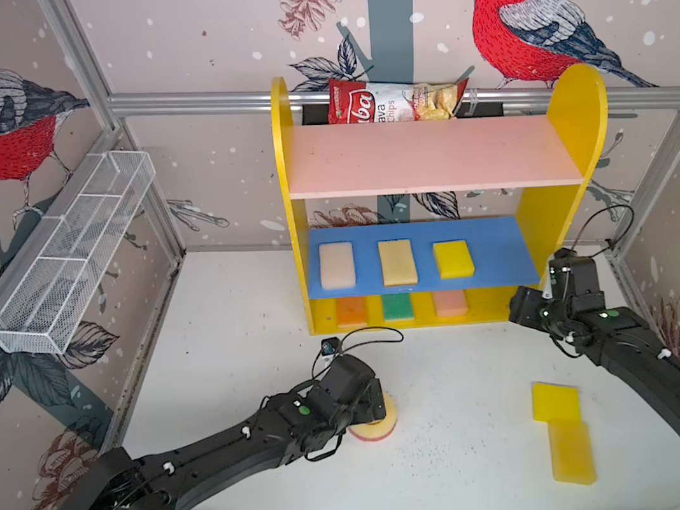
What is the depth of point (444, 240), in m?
1.012
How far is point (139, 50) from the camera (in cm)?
88.9
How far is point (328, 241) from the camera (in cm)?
100.6
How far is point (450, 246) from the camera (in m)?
1.002
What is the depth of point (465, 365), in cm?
101.3
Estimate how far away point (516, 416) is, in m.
0.938
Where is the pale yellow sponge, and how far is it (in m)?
(399, 267), 0.980 m
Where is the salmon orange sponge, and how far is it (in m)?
(449, 304), 1.067 m
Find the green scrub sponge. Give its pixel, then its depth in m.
(396, 307), 1.078 m
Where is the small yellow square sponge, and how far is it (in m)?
(454, 258), 0.985 m
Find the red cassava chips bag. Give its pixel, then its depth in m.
(349, 101), 0.879 m
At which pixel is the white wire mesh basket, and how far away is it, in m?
(51, 302), 0.725 m
